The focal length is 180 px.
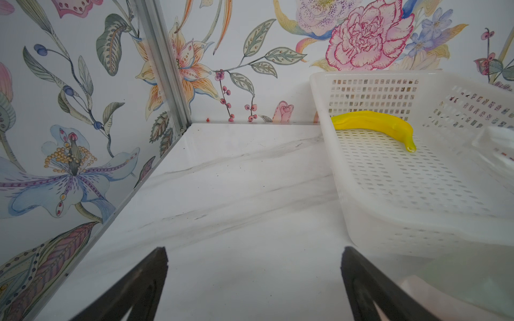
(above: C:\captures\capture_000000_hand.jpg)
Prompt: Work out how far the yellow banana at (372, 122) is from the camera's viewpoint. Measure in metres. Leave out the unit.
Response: 0.364

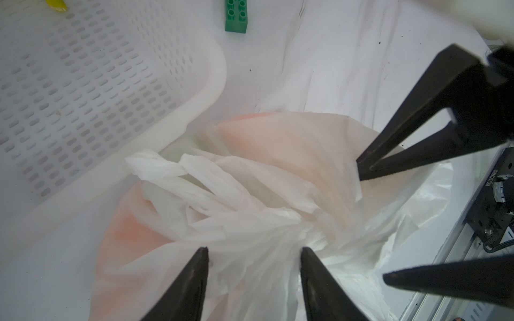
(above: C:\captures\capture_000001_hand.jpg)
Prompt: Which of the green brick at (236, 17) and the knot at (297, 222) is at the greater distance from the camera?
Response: green brick

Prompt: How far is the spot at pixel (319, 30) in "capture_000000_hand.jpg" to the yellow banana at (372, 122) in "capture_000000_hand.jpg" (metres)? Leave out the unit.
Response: 0.209

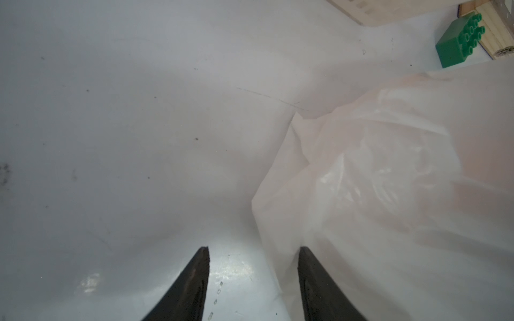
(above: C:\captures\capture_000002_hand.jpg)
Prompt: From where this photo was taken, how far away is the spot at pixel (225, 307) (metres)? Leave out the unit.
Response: 0.123

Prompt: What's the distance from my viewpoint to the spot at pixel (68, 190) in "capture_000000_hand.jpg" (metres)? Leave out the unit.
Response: 0.255

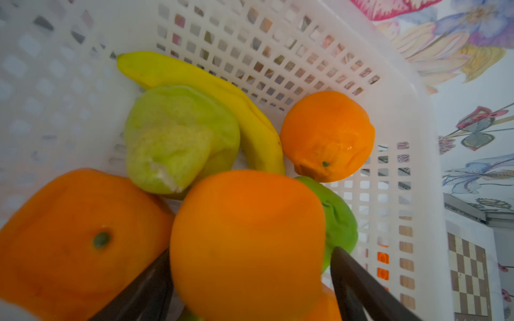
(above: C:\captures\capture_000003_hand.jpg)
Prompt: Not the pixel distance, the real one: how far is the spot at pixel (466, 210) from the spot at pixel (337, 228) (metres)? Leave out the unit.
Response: 0.578

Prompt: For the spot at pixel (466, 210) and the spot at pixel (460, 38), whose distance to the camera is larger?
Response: spot at pixel (466, 210)

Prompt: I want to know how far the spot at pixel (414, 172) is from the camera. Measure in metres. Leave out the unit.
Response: 0.134

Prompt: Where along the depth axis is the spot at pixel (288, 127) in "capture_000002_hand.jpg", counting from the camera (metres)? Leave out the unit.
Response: 0.138

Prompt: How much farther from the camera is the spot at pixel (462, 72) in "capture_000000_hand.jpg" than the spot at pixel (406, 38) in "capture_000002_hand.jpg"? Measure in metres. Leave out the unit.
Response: 0.180

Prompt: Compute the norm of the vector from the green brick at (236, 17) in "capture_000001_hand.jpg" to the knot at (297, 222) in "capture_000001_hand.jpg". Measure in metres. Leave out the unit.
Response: 0.276

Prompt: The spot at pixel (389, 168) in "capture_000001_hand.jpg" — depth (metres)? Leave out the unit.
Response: 0.117

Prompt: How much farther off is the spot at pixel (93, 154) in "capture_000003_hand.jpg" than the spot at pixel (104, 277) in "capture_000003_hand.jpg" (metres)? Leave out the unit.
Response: 0.044

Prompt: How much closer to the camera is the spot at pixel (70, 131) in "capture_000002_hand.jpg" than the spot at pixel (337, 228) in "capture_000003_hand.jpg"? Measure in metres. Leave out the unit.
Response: 0.030

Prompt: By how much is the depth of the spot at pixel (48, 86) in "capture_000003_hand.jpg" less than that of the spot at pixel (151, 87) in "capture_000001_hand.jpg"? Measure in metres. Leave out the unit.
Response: 0.139

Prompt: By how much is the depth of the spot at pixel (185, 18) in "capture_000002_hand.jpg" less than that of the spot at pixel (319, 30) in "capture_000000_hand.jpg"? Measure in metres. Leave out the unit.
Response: 0.264

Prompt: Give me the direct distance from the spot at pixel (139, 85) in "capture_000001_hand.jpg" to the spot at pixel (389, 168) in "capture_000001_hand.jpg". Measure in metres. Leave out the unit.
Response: 0.275

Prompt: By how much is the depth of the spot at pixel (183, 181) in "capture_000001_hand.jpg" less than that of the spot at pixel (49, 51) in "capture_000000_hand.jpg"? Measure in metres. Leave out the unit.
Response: 0.106

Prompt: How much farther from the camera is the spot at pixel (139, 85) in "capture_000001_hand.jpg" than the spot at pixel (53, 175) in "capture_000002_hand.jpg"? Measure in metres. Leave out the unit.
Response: 0.141

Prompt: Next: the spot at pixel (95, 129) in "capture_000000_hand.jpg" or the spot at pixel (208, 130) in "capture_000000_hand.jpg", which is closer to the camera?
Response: spot at pixel (95, 129) in "capture_000000_hand.jpg"

